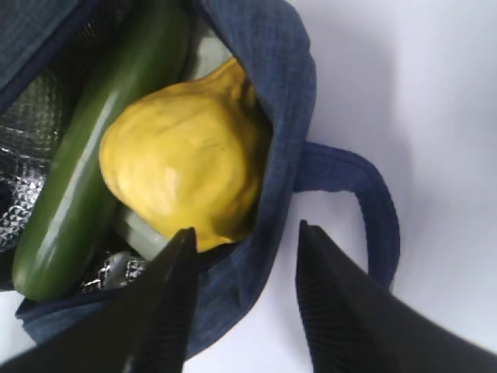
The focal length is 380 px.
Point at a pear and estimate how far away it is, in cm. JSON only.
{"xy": [182, 166], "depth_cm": 12.8}
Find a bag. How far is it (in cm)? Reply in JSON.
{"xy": [283, 116], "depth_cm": 12.1}
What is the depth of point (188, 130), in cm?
13.0
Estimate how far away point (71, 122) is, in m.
0.196
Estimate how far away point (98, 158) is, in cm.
19.0
